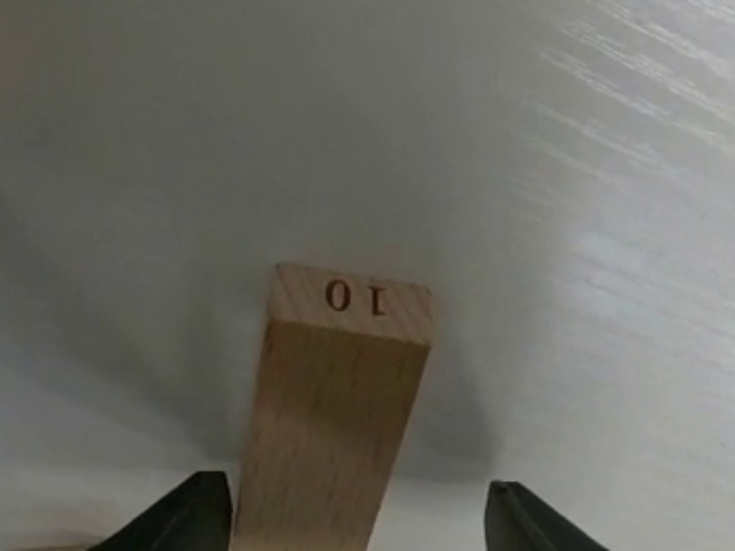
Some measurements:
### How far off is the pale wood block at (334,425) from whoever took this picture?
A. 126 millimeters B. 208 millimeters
A

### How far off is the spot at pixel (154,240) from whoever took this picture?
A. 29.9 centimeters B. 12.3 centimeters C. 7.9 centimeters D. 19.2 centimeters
B

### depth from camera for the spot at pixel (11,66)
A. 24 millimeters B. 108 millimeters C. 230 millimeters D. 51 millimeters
B

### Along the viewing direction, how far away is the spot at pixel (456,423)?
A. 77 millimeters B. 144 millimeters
B

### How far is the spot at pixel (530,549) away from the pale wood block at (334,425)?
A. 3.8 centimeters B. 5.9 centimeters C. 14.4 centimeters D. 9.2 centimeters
A

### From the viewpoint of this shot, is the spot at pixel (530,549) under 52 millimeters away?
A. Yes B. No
B

